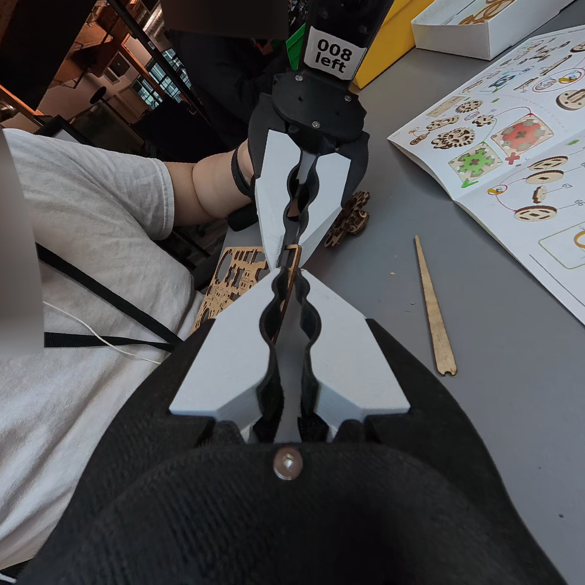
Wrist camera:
> Verify: the smooth grey tabletop at [494, 316] has smaller depth from the camera than the white cardboard box at [484, 28].
yep
> Need the closer of pixel [265, 101] and the long tapered pale wooden stick at [433, 310] to the camera.
the long tapered pale wooden stick at [433, 310]
> Give the depth of pixel [204, 284] relative to the camera. Give it in millimetres.
about 563 mm
> What distance is pixel [471, 172] from the camera at, in millimetres?
about 181 mm
> Depth reading at pixel [366, 207], in millimetres?
about 244 mm
> What's the camera depth reading for pixel [252, 321], in millimetres?
about 94 mm
